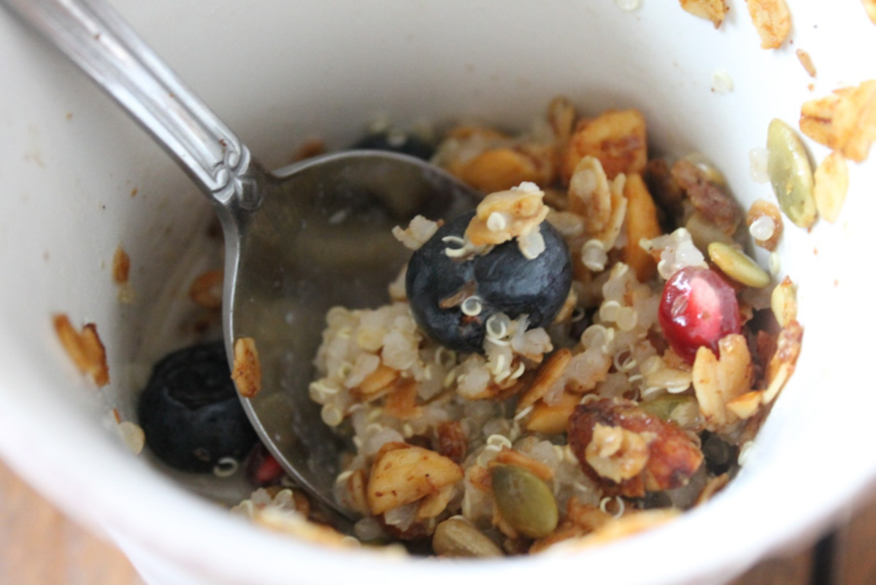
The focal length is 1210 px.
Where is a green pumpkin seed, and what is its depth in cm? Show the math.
Pixel: (790, 174)
Endpoints: (775, 118), (805, 227)
Size in the image = √((805 − 775)² + (227 − 118)²) = 113 px
Actual size ≈ 1.0 cm
Depth = focal length × actual size / size in the image = 1210 × 1.0 / 113 = 10.7 cm
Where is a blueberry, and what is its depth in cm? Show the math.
Pixel: (485, 284)
Endpoints: (407, 296), (570, 272)
Size in the image = √((570 − 407)² + (296 − 272)²) = 165 px
Actual size ≈ 1.6 cm
Depth = focal length × actual size / size in the image = 1210 × 1.6 / 165 = 11.7 cm
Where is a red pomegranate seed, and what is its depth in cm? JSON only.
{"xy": [697, 311], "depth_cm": 11.3}
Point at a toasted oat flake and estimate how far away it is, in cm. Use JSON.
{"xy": [509, 217], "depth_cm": 11.4}
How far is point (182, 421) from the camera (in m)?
0.12
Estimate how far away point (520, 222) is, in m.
0.11
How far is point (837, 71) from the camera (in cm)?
10.7
